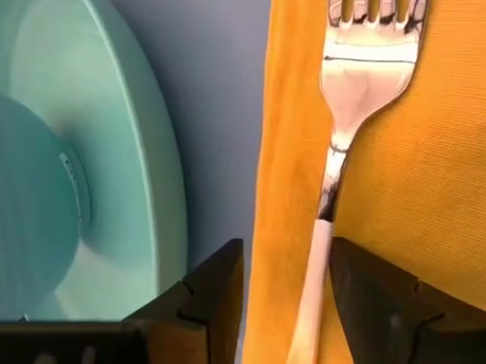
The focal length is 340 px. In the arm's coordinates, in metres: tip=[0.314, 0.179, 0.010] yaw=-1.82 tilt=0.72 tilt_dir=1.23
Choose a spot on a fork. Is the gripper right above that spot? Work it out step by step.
Fork: pixel (362, 73)
Going straight down, the gripper lands at: (299, 242)
Gap right in the image ≈ 0.015 m
Gap up in the image ≈ 0.053 m
Image right, in the arm's axes = (cos(yaw), sin(yaw)) = (cos(-1.82), sin(-1.82)) = (-0.247, -0.969)
Image up, in the arm's axes = (-sin(yaw), cos(yaw)) = (0.969, -0.247)
Move = gap right × image right + gap up × image up = 0.015 × (-0.247, -0.969) + 0.053 × (0.969, -0.247) = (0.048, -0.028) m
Target = tip + move = (0.314, 0.179) + (0.048, -0.028) = (0.362, 0.151) m
Length of the move = √(0.048² + (-0.028)²) = 0.056 m
Lined up (within 0.02 m)? 0.056 ≥ 0.02, so no
